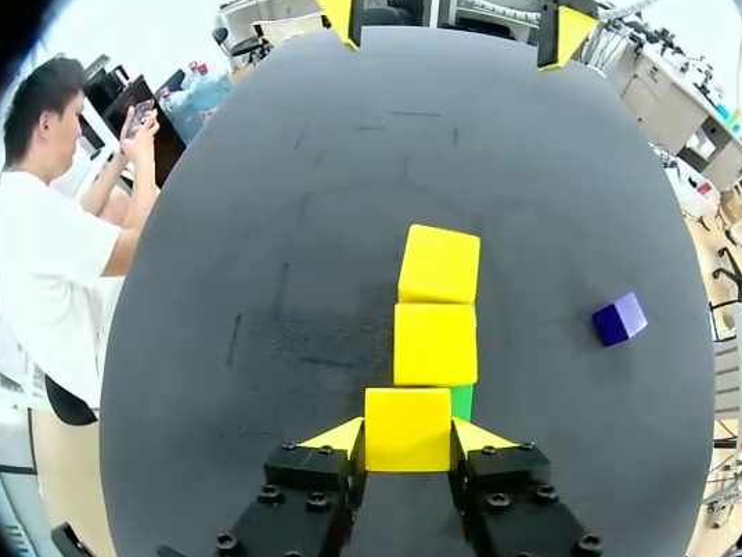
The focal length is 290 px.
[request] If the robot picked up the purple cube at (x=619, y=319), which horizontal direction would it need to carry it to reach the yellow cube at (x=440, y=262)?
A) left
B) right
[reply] A)
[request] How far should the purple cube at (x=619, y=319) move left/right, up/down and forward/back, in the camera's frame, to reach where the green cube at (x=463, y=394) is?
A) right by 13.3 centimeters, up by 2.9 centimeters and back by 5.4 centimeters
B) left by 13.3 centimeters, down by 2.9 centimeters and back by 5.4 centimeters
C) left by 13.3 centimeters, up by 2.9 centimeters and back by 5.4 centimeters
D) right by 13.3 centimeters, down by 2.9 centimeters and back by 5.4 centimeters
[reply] B)
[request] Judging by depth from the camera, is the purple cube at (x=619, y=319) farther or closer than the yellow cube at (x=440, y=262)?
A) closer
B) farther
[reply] B)
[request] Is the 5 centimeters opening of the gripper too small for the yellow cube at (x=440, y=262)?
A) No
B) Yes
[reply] A)
